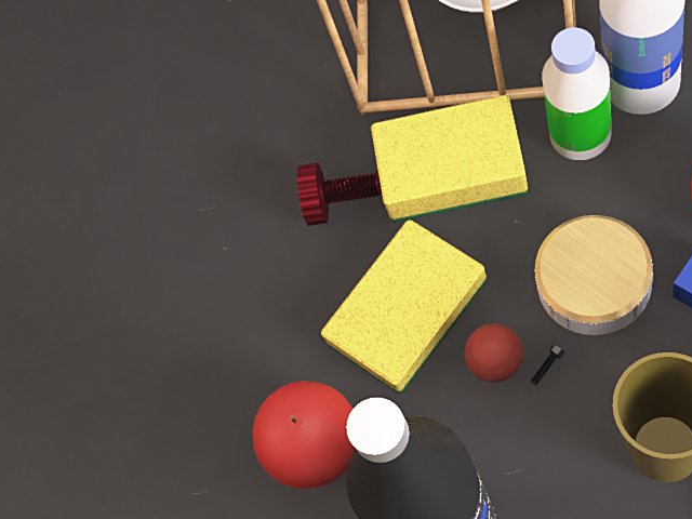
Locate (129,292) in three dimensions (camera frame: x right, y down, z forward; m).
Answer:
(-0.173, 0.026, 1.111)

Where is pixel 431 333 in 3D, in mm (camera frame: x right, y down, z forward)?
(63, 54, 1020)

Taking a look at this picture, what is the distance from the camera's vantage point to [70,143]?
1.18 metres

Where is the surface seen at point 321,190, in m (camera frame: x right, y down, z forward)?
(-0.019, -0.053, 1.075)

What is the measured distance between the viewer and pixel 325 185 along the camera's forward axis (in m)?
1.08

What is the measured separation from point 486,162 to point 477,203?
0.04 metres

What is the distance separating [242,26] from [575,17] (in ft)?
0.93

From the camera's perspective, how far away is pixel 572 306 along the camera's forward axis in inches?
39.28

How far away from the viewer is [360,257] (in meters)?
1.08

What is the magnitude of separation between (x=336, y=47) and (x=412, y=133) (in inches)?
3.64

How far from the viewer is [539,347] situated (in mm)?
1027

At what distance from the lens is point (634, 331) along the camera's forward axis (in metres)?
1.02

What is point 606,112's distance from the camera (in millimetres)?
1030

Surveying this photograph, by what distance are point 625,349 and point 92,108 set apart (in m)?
0.49

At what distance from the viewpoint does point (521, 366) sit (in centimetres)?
102.5

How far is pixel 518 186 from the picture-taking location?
105.9cm

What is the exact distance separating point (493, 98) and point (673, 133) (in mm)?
142
